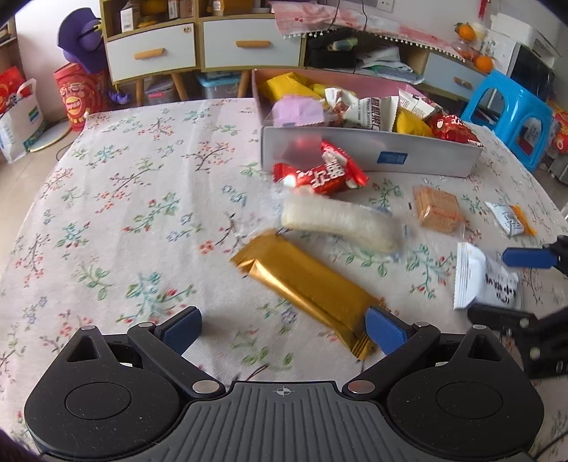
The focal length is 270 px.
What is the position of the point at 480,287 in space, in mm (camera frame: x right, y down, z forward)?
(138, 30, 149)

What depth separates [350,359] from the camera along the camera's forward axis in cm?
14.1

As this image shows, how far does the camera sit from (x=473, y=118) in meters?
0.926

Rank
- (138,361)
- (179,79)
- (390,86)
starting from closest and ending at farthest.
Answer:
(138,361) < (390,86) < (179,79)

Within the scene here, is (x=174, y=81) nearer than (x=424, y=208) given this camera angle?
No

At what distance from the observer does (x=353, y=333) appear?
14.7cm

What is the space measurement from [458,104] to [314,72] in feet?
4.004

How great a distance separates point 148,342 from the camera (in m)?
0.078

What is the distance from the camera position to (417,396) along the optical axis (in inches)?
2.03

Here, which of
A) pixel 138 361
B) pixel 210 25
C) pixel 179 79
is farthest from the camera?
pixel 179 79

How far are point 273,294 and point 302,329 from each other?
0.094ft

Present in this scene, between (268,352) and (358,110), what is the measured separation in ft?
0.736

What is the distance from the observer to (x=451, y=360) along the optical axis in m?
0.064

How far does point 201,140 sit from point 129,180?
0.089 m

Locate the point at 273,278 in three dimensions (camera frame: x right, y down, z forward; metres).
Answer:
(-0.007, 0.020, 0.161)

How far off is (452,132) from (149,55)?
101.6cm

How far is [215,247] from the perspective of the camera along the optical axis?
0.183 metres

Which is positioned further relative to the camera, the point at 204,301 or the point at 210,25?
the point at 210,25

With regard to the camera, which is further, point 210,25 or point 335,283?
point 210,25

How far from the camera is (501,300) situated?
143 mm

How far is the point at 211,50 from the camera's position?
75.4 centimetres

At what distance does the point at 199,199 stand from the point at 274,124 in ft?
0.284

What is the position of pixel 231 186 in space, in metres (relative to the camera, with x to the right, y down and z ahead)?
(-0.046, -0.050, 0.222)
